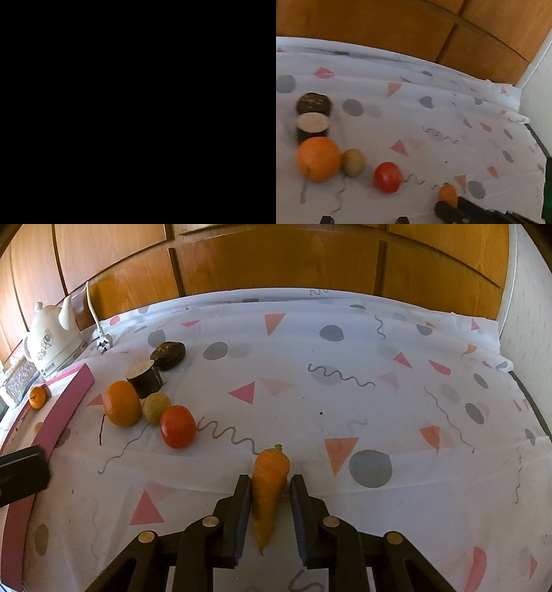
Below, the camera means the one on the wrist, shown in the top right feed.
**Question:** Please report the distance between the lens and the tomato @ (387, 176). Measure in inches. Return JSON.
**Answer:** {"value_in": 7.6}

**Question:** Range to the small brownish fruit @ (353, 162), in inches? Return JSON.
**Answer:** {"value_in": 7.5}

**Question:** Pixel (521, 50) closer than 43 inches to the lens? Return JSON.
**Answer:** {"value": true}

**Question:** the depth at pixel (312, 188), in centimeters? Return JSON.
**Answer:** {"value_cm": 16.4}

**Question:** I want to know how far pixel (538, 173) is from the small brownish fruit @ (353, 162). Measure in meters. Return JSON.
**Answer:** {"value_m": 0.429}

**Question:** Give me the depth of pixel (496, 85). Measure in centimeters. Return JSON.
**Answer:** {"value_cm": 60.6}

